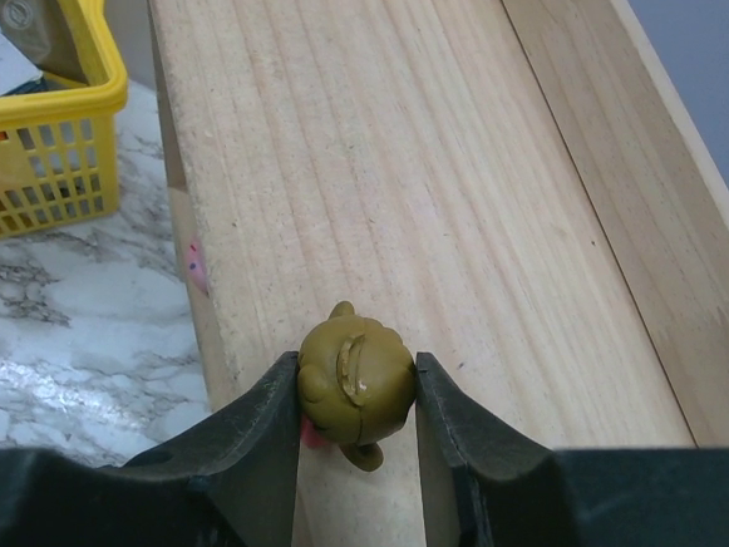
Distance from the fingertips to the olive-brown round toy seen at (x=356, y=385): 2 centimetres.
